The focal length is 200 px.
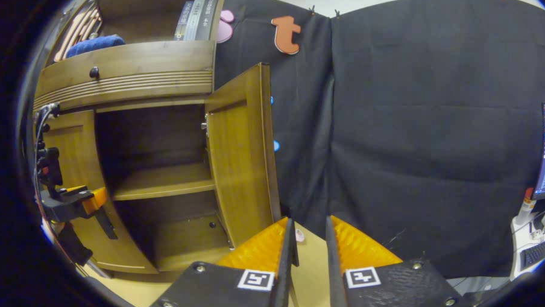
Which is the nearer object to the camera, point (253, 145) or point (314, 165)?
point (253, 145)

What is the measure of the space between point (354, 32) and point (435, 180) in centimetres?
101.3

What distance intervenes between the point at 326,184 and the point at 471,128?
856mm

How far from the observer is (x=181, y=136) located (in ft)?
2.118

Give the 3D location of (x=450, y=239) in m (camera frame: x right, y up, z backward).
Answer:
(0.756, -0.475, -0.498)

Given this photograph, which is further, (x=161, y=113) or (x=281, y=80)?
(x=281, y=80)

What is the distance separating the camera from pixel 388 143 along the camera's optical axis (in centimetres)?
77.1

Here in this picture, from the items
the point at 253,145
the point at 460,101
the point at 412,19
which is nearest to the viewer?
the point at 253,145

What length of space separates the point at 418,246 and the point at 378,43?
1208 mm

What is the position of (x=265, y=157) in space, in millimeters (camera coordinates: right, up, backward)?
(-6, -4, -166)

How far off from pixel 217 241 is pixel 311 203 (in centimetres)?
64.9

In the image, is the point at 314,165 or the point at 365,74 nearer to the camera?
the point at 365,74

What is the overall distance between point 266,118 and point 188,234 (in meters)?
0.679

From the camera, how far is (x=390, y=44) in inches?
26.65

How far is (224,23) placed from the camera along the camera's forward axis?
2.309 ft

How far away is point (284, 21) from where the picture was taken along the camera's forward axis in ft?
2.702

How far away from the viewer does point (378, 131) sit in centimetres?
80.9

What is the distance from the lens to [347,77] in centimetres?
92.9

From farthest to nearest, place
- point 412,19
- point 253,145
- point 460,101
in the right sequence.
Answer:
point 412,19 > point 460,101 > point 253,145

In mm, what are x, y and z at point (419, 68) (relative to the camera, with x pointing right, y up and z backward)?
(634, 423, -587)

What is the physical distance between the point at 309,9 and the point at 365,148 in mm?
1048

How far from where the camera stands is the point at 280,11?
0.804m

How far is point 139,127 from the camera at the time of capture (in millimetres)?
569
